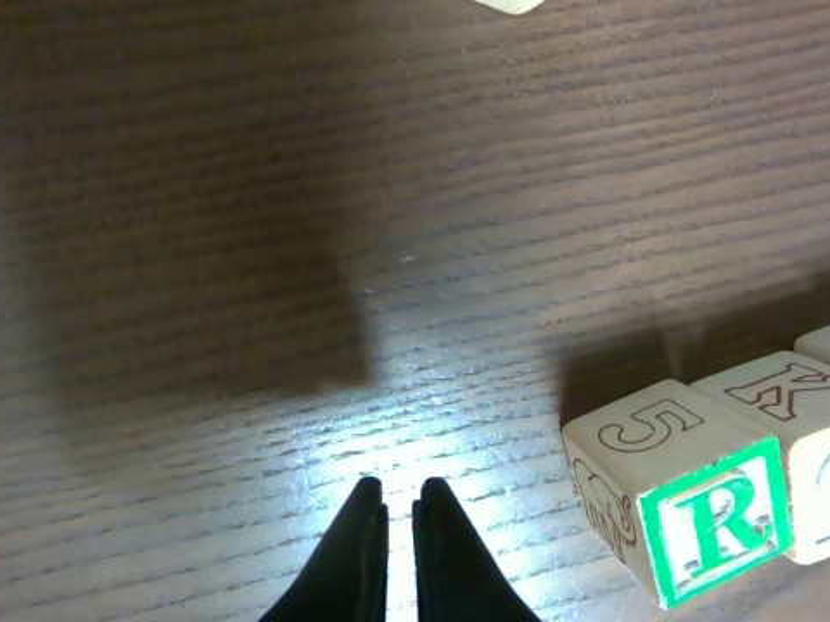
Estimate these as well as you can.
Would you say the pale-topped wooden cube at pixel (675, 463) is wider than 3 inches? no
